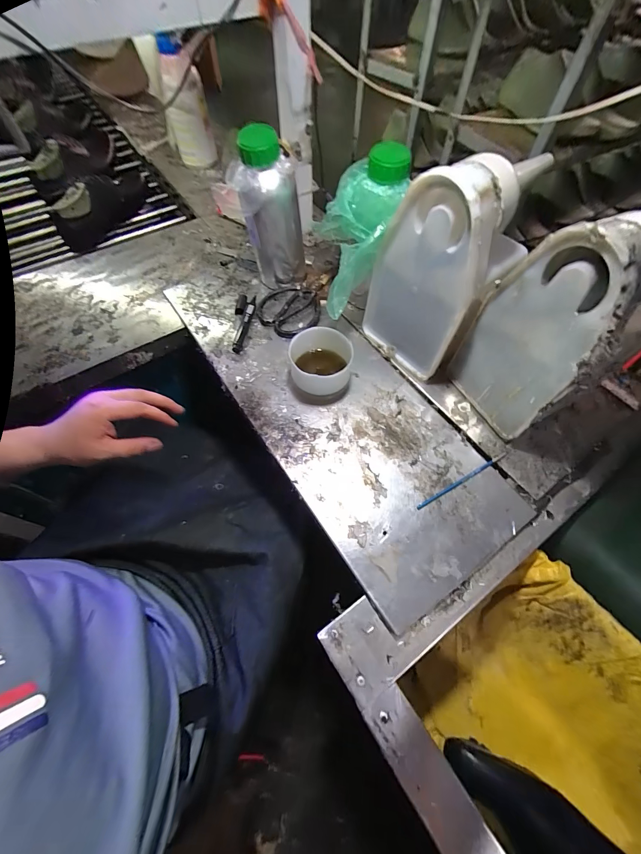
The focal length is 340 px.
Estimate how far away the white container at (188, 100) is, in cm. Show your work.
Endpoints: (169, 33), (198, 169)
Actual span ≈ 32.8 cm
Span in pixels = √((198 - 169)² + (169 - 33)²) = 139 px
Depth = focal length · actual span / span in pixels = 340 · 32.8 / 139 = 80.2 cm
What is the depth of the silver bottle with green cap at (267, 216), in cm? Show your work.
Endpoints: (246, 124), (296, 284)
Actual span ≈ 27.0 cm
Span in pixels = √((296 - 246)² + (284 - 124)²) = 168 px
Depth = focal length · actual span / span in pixels = 340 · 27.0 / 168 = 54.6 cm
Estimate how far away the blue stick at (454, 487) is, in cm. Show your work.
Endpoints: (416, 509), (493, 461)
Actual span ≈ 12.0 cm
Span in pixels = √((493 - 416)² + (509 - 461)²) = 91 px
Depth = focal length · actual span / span in pixels = 340 · 12.0 / 91 = 44.8 cm
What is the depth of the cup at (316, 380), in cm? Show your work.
Endpoints: (320, 326), (320, 398)
Actual span ≈ 10.7 cm
Span in pixels = 398 - 326 = 72 px
Depth = focal length · actual span / span in pixels = 340 · 10.7 / 72 = 50.5 cm
